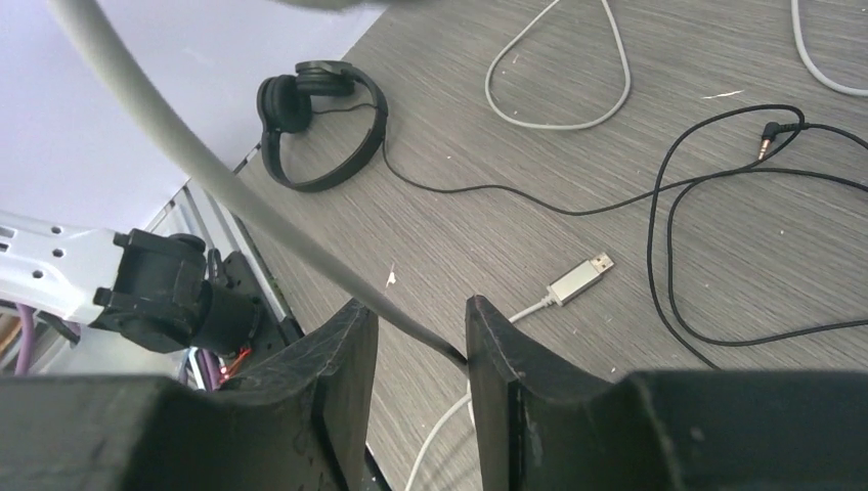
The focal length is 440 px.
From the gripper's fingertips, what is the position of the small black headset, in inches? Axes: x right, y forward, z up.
-4.5, 13.6, 8.4
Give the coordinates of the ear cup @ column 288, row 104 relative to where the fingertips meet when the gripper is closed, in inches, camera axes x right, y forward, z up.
-6.4, 14.6, 7.5
